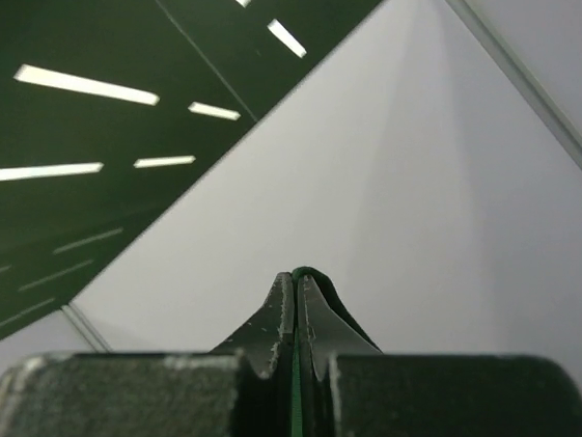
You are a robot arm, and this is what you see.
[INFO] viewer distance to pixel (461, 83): 79.3 cm
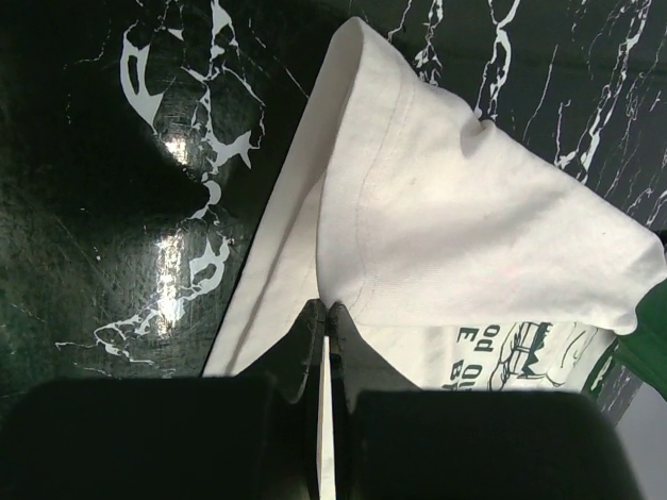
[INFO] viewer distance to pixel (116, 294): 16.0 cm
